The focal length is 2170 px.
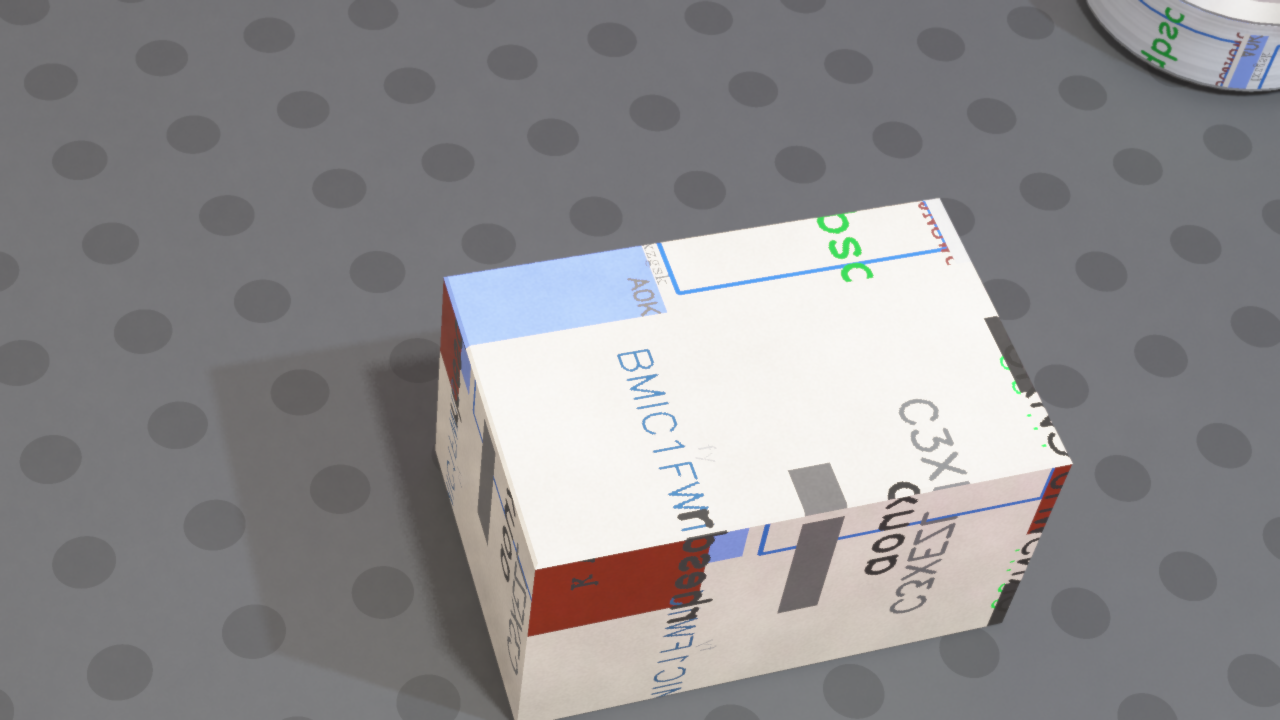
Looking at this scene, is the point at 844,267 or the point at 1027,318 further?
the point at 1027,318

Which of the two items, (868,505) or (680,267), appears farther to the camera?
(680,267)

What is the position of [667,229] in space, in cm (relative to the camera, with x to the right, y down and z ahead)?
(0.7, -3.5, 58.8)

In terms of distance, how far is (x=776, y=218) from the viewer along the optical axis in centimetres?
59.5

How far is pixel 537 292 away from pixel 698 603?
3.05 inches

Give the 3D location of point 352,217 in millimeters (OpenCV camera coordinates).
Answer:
(-77, -38, 580)

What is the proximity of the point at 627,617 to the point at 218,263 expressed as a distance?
0.550 ft

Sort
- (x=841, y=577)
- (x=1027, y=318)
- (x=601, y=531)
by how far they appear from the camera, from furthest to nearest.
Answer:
(x=1027, y=318) > (x=841, y=577) > (x=601, y=531)

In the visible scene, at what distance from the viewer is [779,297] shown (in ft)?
1.602

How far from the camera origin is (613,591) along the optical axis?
45.4 cm

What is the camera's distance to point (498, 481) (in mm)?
460

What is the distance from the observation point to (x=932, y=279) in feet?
1.628

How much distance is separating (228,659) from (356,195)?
0.146m

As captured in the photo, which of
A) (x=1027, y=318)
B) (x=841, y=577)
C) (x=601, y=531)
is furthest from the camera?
(x=1027, y=318)

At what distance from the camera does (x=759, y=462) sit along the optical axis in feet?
1.507

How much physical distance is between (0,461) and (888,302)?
0.705ft

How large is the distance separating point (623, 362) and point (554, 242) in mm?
115

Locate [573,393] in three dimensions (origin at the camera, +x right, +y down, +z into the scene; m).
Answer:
(-0.014, 0.007, 0.466)

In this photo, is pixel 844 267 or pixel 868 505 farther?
pixel 844 267

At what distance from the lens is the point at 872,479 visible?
45.9 cm

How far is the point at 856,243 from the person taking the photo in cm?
50.1

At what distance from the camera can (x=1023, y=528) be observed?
48.5cm
